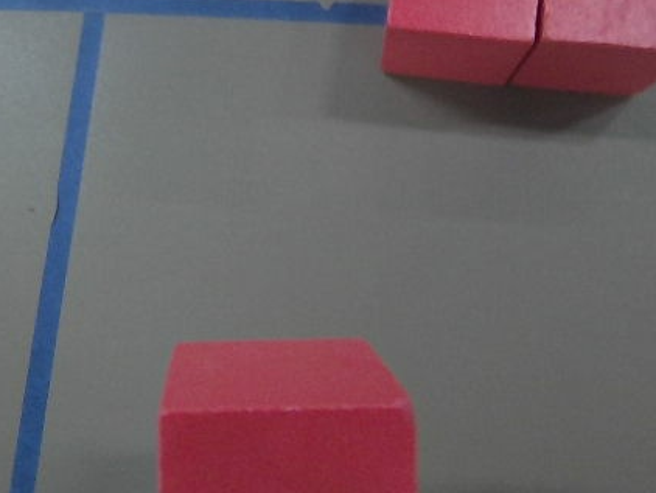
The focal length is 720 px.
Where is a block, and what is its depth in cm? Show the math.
Location: (289, 436)
Edge pixels: (160, 434), (414, 434)
Apparent size = 414 − 160 = 254 px
Real size ≈ 4.7 cm
Depth = focal length × real size / apparent size = 720 × 4.7 / 254 = 13.3 cm
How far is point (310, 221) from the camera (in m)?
0.301
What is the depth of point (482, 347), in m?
0.281
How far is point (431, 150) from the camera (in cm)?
30.2
